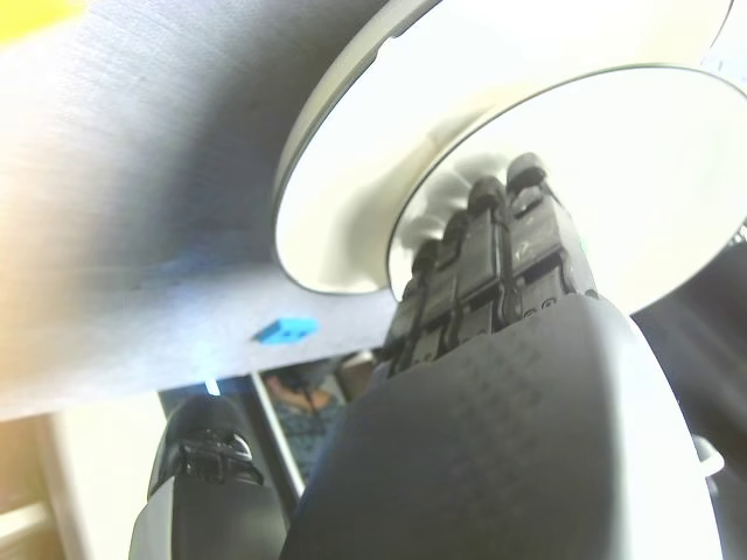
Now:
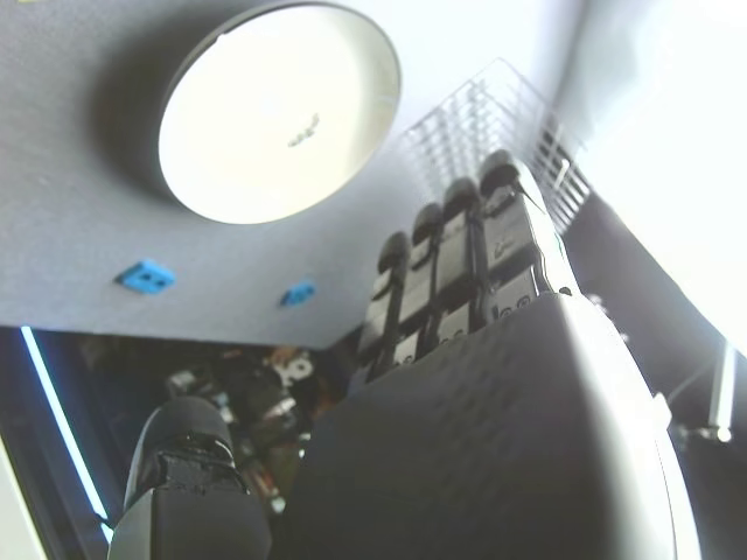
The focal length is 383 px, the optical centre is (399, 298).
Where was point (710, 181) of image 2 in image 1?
out of view
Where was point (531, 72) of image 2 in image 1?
out of view
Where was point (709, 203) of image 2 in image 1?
out of view
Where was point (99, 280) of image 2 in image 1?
[235, 344]
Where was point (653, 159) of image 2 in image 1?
out of view
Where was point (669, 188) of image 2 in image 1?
out of view
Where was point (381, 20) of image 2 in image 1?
out of view
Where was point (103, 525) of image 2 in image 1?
hidden
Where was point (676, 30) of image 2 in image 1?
out of view
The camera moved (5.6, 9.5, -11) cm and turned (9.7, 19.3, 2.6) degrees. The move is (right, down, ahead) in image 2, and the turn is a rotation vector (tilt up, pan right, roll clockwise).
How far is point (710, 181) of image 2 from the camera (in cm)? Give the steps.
In image 1: out of view, so can't triangulate
Depth ≈ 47.0 cm
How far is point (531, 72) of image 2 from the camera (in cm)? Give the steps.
In image 1: out of view, so can't triangulate
Depth ≈ 45.9 cm
